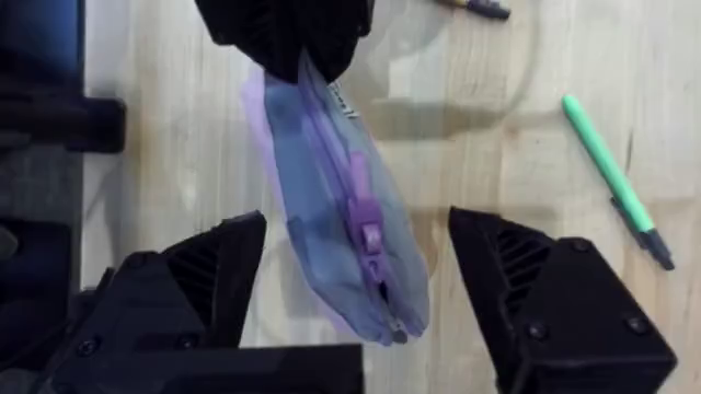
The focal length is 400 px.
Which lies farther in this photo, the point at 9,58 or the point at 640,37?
the point at 9,58

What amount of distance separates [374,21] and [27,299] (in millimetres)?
1613

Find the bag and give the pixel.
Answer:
(329, 208)

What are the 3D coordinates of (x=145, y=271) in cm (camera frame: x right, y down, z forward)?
(-6.8, 2.6, 13.0)

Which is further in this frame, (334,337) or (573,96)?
(334,337)

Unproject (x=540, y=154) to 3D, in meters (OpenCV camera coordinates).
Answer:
(0.140, -0.028, 0.304)

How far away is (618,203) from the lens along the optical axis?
296mm

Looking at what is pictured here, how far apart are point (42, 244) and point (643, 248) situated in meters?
1.650

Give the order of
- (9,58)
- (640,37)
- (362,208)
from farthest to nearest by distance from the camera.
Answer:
(9,58) → (640,37) → (362,208)

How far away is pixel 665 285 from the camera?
0.969ft

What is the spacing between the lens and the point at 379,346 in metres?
0.325

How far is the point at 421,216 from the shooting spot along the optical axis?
0.318 metres

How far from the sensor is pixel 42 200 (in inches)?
52.79

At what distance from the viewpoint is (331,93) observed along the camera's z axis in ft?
0.798

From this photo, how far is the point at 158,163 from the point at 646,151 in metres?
0.388

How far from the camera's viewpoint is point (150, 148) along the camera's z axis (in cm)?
34.8

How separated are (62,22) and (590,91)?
5.120 feet

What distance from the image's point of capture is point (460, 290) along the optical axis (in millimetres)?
316
